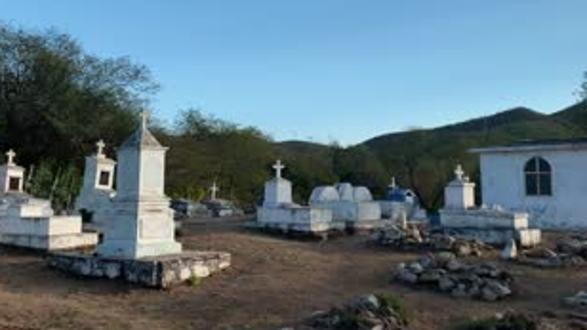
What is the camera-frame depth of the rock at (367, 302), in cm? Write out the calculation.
Opposite edges: (354, 302), (380, 302)
Actual span across the view ≈ 33.2 cm
Apparent span = 380 - 354 = 26 px
Focal length ≈ 650 px
Depth = focal length * actual span / apparent span = 650 * 33.2 / 26 = 830.0 cm
